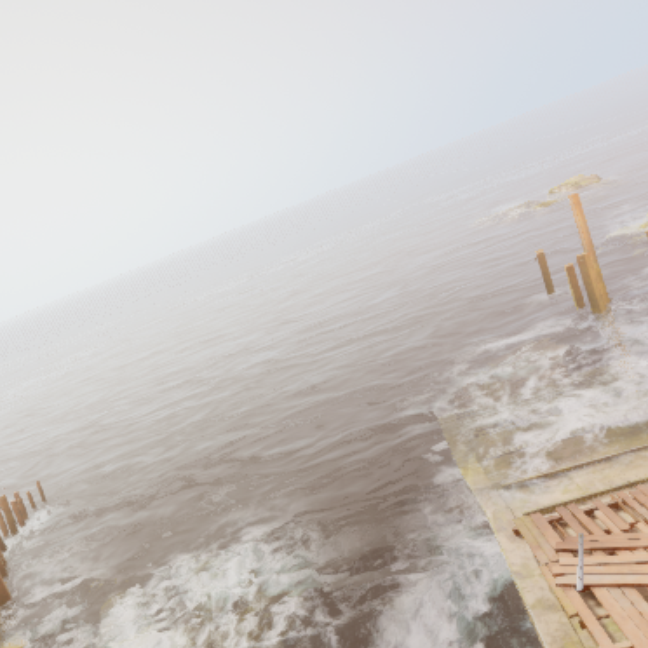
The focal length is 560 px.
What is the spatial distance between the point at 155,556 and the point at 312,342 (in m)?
23.1

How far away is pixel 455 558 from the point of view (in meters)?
15.3

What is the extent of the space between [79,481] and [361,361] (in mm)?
17614

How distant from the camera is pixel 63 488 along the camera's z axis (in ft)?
100

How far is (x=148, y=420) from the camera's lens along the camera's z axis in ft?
123

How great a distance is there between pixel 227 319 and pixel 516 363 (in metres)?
45.9

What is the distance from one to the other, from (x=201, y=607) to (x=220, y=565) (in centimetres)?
171

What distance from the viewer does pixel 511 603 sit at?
1320cm

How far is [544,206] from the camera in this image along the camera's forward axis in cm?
5579

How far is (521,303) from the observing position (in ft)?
110

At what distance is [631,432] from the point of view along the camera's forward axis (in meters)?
16.6

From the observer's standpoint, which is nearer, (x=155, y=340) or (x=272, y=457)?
(x=272, y=457)

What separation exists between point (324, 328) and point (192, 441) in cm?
1687

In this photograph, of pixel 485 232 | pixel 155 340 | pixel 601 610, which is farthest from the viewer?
pixel 155 340

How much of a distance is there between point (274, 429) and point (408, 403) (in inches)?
273

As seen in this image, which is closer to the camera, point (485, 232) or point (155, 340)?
point (485, 232)

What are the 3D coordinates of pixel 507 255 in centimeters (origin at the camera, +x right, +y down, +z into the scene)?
(1420, -556, 4604)

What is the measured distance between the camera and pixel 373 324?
133 feet

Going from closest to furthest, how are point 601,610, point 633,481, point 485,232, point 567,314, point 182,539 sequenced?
point 601,610 → point 633,481 → point 182,539 → point 567,314 → point 485,232

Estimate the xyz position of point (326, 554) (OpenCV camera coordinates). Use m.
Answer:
(-0.04, 6.78, 17.14)

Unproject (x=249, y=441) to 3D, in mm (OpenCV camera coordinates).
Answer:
(-3818, 5792, 27851)

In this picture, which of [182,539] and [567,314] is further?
[567,314]

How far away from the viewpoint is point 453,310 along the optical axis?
36803 mm
